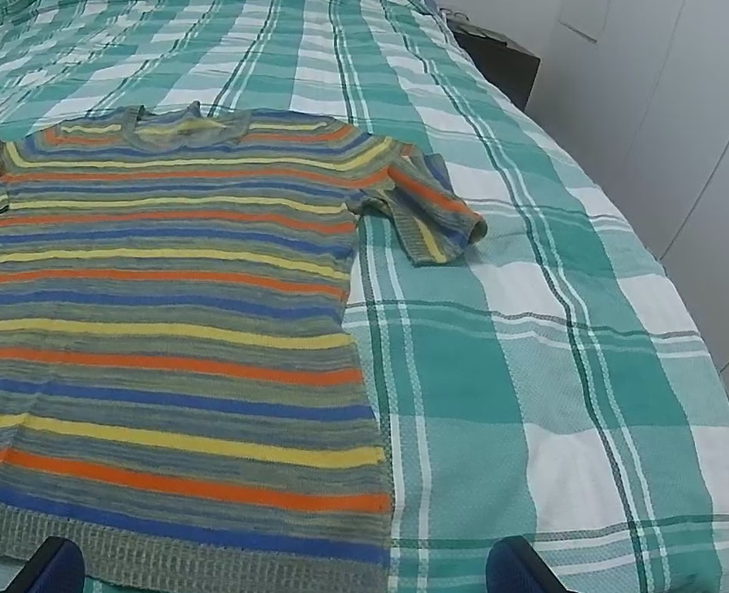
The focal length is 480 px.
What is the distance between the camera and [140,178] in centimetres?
42.3

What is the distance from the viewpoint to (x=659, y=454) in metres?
0.297

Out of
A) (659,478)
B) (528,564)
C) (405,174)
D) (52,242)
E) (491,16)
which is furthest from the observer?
(491,16)

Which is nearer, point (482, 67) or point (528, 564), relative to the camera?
point (528, 564)

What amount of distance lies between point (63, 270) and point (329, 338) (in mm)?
211

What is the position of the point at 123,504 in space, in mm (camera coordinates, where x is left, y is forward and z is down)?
(122, 203, 103)

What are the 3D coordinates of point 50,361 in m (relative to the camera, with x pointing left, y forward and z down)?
(0.196, 0.251, 0.033)

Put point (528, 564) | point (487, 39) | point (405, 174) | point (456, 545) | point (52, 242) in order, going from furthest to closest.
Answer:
point (487, 39) → point (405, 174) → point (52, 242) → point (456, 545) → point (528, 564)

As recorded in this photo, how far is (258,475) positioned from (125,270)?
0.628ft

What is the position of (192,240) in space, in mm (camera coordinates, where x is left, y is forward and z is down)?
(133, 358, -47)

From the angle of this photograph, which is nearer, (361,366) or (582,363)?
(361,366)

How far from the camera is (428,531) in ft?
0.777

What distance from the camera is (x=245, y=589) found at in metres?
0.195

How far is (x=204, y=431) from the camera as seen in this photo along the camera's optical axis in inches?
9.55

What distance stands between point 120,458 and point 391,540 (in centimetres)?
15.4

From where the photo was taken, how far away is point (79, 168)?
428mm

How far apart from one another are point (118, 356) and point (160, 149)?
292 millimetres

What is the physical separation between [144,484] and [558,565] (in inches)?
9.61

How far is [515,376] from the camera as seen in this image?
0.324m

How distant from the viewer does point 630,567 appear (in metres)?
0.234

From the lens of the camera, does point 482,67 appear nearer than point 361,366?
No

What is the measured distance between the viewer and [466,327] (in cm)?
34.8

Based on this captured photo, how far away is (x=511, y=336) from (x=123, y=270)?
0.965 feet
